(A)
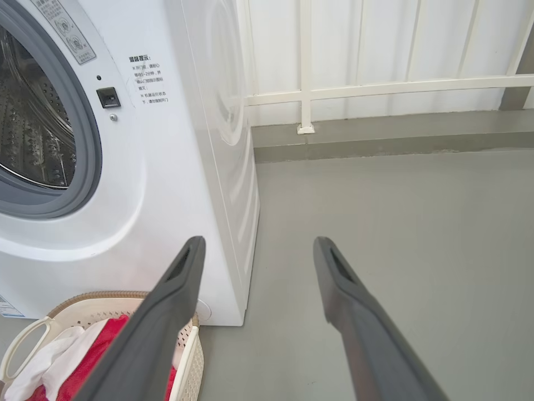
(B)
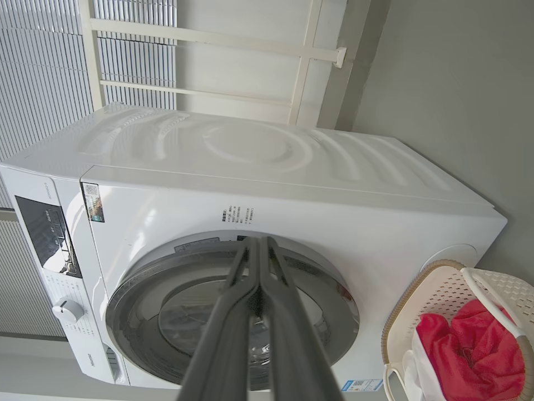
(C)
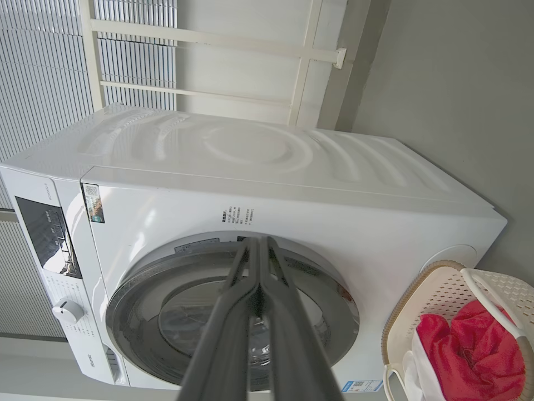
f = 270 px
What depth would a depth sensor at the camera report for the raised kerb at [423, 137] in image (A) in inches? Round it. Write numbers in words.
forty-five inches

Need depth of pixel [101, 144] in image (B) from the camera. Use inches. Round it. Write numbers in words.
twenty inches

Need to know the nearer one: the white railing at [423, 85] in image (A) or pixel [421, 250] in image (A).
pixel [421, 250] in image (A)

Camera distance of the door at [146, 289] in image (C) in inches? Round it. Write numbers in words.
seventeen inches

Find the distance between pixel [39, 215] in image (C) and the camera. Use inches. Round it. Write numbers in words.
sixteen inches

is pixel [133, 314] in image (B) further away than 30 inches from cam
nope

